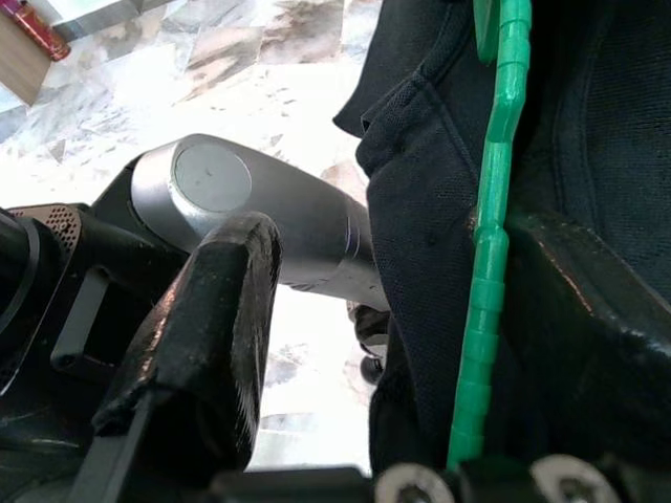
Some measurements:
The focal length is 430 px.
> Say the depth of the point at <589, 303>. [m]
Maybe 0.061 m.
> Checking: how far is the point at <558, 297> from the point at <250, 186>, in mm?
It's about 221 mm.
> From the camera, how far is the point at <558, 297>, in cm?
About 6.7 cm from the camera.
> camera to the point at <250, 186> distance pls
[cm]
It's 26.4 cm away.
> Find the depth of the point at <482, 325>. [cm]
Looks like 7.4 cm.
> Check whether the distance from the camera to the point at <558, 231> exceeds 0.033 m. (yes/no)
yes
